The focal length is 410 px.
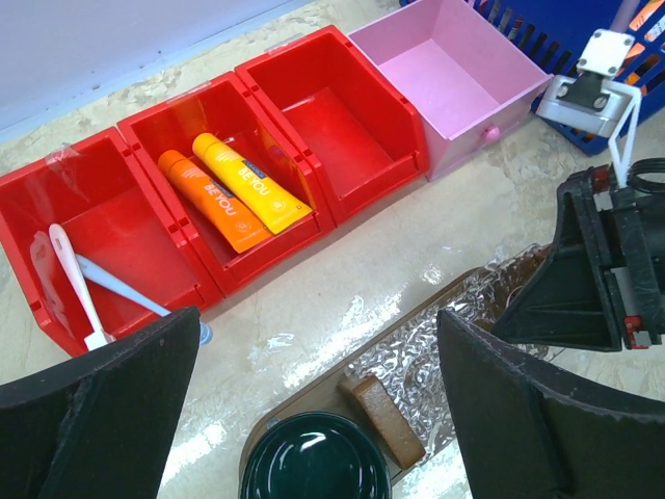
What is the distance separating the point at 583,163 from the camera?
0.472 m

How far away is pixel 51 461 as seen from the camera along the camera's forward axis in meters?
0.071

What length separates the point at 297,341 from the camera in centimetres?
37.6

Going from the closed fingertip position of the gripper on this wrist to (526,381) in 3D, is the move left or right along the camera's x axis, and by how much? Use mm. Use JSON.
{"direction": "right", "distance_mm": 47}

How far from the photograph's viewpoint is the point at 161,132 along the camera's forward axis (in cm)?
38.9

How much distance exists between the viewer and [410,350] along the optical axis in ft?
0.966

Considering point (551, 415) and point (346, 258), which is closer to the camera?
point (551, 415)

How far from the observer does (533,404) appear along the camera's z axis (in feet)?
0.251

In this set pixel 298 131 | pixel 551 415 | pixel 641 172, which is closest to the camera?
pixel 551 415

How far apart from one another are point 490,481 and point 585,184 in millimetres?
177

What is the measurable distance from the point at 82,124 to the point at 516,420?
0.525 m

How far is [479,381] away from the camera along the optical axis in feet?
0.342

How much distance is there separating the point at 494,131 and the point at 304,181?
217mm

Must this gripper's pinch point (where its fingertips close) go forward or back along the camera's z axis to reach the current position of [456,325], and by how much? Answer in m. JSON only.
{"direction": "back", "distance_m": 0.023}

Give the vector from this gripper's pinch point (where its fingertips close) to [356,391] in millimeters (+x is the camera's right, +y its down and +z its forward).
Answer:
(20, 66, 116)

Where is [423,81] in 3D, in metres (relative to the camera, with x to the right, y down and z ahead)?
(0.105, -0.212, 0.501)

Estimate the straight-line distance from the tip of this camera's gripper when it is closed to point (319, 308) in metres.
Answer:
0.243

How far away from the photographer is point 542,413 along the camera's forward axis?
73 millimetres

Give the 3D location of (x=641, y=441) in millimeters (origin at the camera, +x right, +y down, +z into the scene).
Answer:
(38, 24, 50)

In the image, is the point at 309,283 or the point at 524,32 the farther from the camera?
the point at 524,32

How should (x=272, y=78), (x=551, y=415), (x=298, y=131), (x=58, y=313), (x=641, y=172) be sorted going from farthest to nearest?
1. (x=298, y=131)
2. (x=272, y=78)
3. (x=58, y=313)
4. (x=641, y=172)
5. (x=551, y=415)

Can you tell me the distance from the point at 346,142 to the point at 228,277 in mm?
209

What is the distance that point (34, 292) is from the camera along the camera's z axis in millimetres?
299

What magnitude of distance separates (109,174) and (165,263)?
0.101 meters

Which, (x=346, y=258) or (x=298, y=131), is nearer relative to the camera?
(x=346, y=258)

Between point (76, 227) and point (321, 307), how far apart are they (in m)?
0.258

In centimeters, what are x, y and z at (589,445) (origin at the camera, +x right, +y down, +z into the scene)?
(3.8, 2.9, 6.0)
